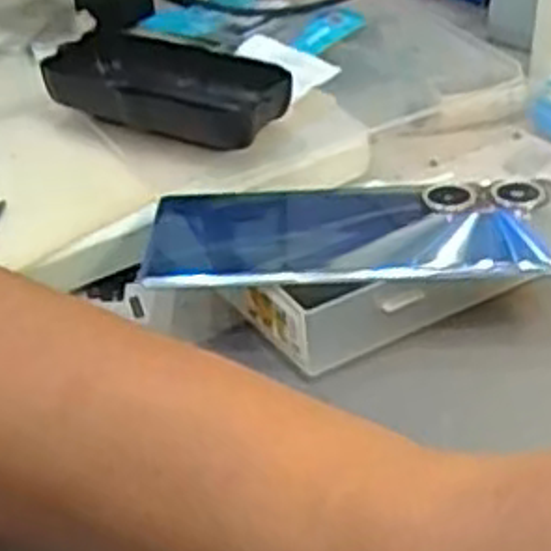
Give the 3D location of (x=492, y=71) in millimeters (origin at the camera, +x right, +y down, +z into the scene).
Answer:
(105, -97, 519)

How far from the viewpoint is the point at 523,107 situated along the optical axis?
533 mm

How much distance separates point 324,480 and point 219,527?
0.077 ft

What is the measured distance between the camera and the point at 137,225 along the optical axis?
1.477ft

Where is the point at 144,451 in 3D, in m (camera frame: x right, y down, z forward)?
(-0.026, 0.035, 0.206)

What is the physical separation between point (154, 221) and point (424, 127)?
0.510 ft

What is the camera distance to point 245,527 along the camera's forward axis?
7.48 inches

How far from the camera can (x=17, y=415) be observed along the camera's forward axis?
0.226 m

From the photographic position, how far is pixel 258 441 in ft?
0.645

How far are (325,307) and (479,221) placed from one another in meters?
0.075

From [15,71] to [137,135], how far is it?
0.125 m

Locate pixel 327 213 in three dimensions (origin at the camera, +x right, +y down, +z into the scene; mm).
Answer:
(21, -24, 429)

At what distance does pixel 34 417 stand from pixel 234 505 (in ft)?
0.183

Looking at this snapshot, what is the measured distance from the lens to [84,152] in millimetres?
498

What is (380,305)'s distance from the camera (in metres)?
0.376

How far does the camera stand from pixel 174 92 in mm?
504

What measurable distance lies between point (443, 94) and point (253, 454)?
0.366 m

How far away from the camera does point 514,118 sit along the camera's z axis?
53.6 cm
